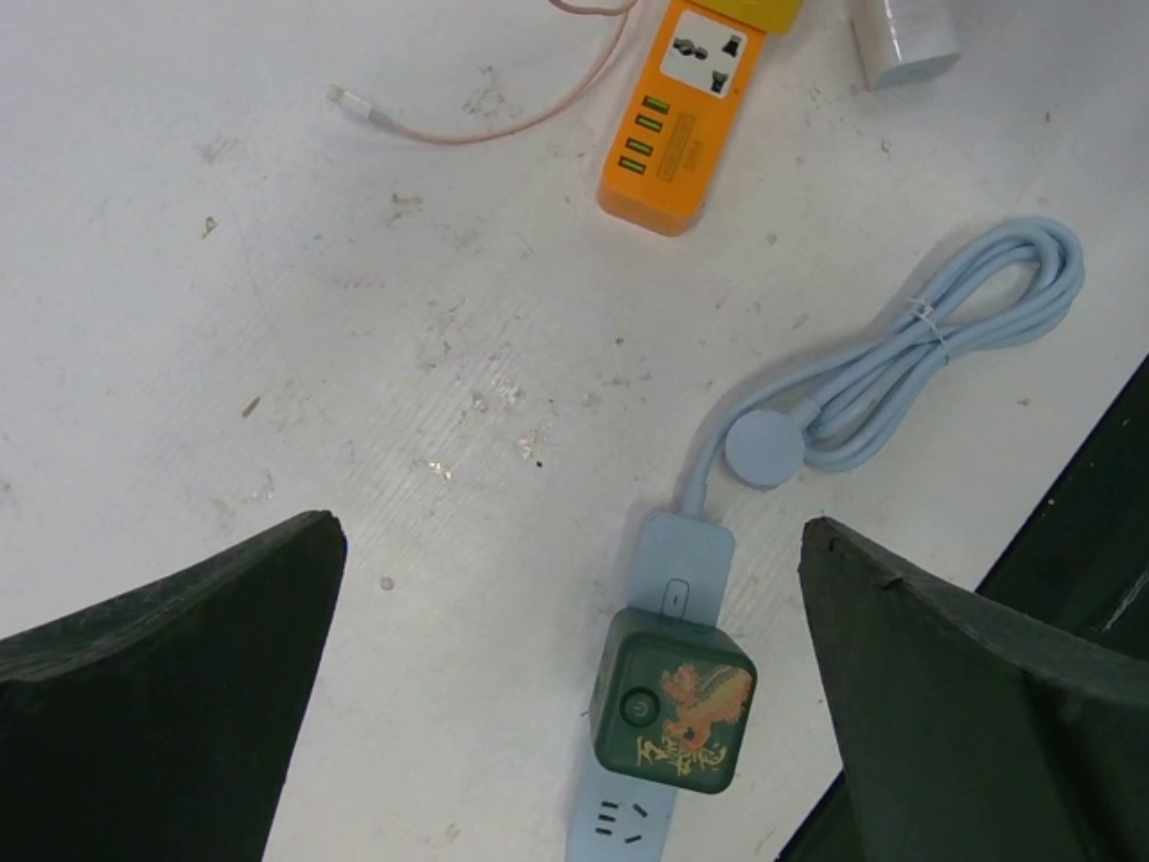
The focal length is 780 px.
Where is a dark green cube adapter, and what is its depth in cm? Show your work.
Pixel: (675, 683)
Edges: (597, 683), (745, 719)
Apparent size = √((745 − 597)² + (719 − 683)²) = 152 px
Actual size ≈ 6.0 cm
Distance = focal length × actual size ÷ apparent size = 780 × 6.0 ÷ 152 = 30.8 cm
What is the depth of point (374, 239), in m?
0.388
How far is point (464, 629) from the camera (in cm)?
38.4
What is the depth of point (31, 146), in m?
0.381
